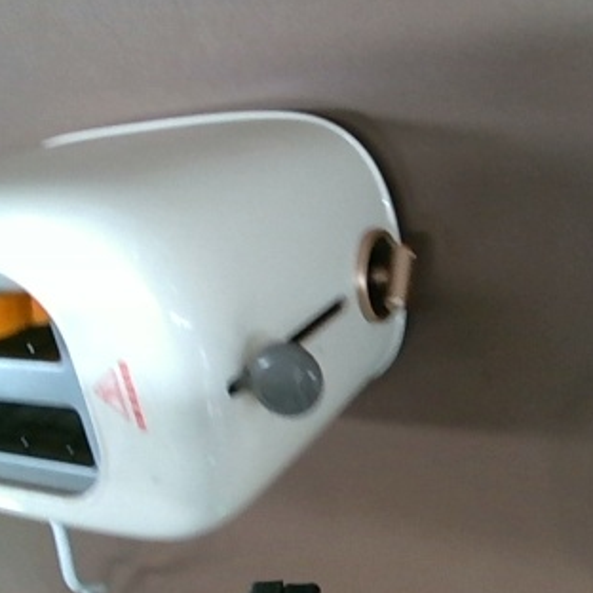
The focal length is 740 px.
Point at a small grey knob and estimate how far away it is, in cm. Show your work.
Pixel: (284, 373)
Opposite edges: (259, 352), (313, 406)
Apparent size = sqrt((313 - 259)**2 + (406 - 352)**2) = 76 px
True size ~ 2.3 cm
Distance from the camera = focal length * true size / apparent size = 740 * 2.3 / 76 = 22.4 cm
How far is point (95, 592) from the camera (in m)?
0.579
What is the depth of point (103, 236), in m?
0.213
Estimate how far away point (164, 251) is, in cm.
21.5
